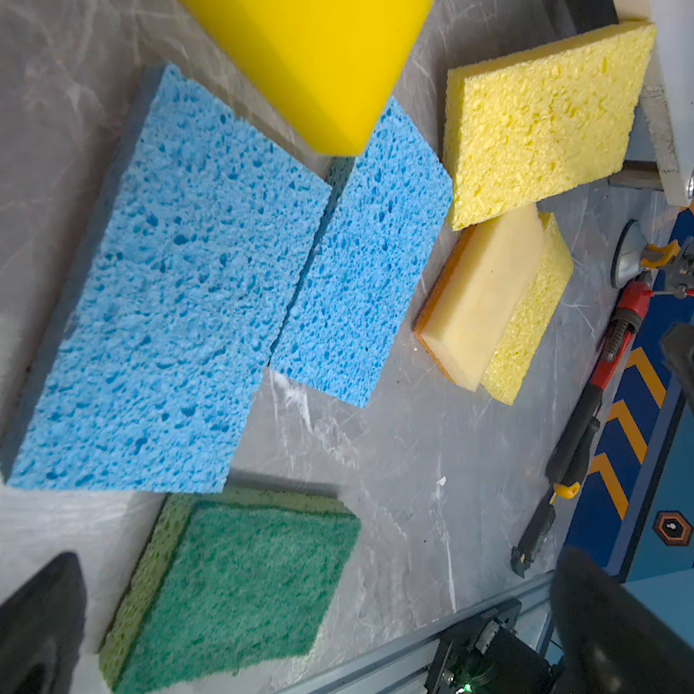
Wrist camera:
Q: From the viewpoint of someone facing the lens, which side is the green sponge located at (238, 570) on when compared to the yellow foam sponge located at (541, 107), left or right?
A: Right.
Q: If you trim the photo inward from its left edge, which gets cut off first, the yellow foam sponge located at (541, 107) or the green sponge located at (238, 570)?
A: The green sponge.
Q: If you rotated this photo by 180 degrees, would the green sponge located at (238, 570) be the higher of the two, compared with the yellow foam sponge located at (541, 107)?
A: Yes.
